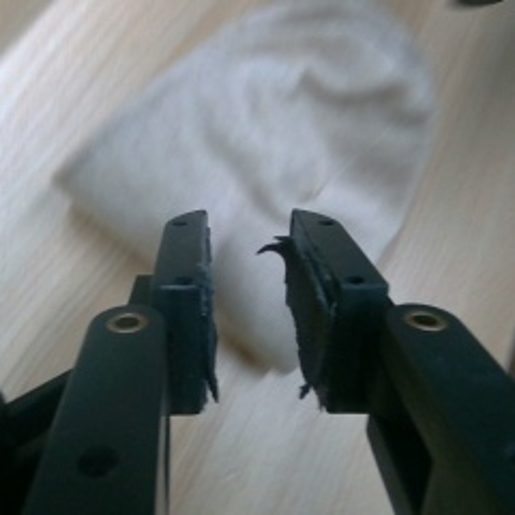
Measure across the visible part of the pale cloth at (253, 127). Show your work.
Physical size ≈ 9.8 cm
Edges: (177, 62), (387, 243)
Size in the image = √((387 - 177)² + (243 - 62)²) = 277 px
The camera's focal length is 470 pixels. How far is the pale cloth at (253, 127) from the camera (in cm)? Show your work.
Distance from the camera = focal length × physical size / size in the image = 470 × 9.8 / 277 = 16.6 cm
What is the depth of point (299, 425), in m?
0.140
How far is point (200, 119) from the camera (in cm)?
15.8
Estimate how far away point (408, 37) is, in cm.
19.5
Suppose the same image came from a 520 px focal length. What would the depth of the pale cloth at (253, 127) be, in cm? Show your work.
Distance from the camera = focal length × physical size / size in the image = 520 × 9.8 / 277 = 18.4 cm
